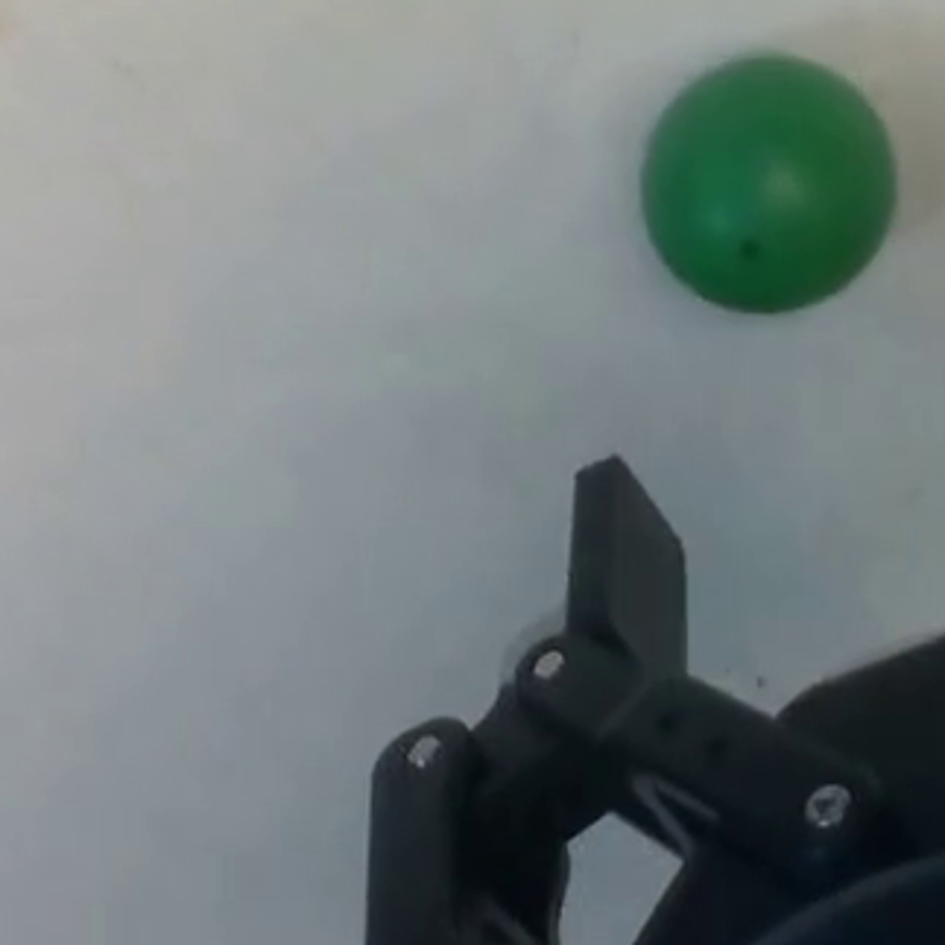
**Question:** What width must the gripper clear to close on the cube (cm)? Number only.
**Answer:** not visible

**Question:** need width of the small green ball
Use cm. Number only.
**Answer:** 4.2

